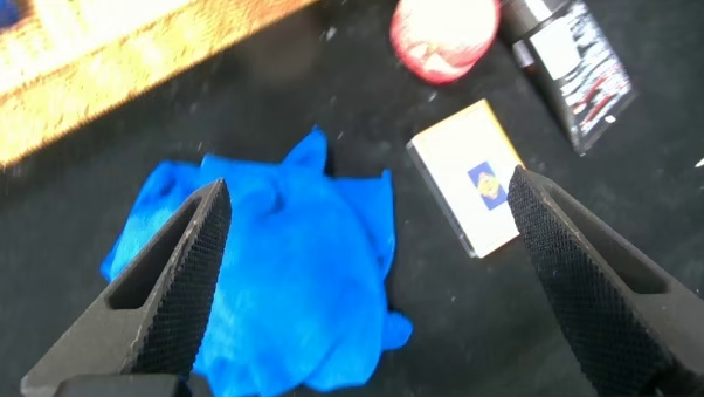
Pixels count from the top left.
Q: What's the distance from my viewpoint to the surface at (275,250)?
A: 0.199 m.
Q: How long would a straight line from the blue cloth located at (264,282) to the card box located at (475,189) be?
A: 0.160 m.
Q: Tell me the distance from the camera to the card box located at (475,189).
A: 0.269 m.
Q: Estimate the camera's range to the blue cloth located at (264,282).
A: 0.195 m.
Q: Relative to the camera, is the surface at (312,265) farther off than the surface at (111,368)? Write 1 for yes and 0 for no.
A: 1
Q: How far away from the viewer does the surface at (639,292) sit?
A: 0.080 m.
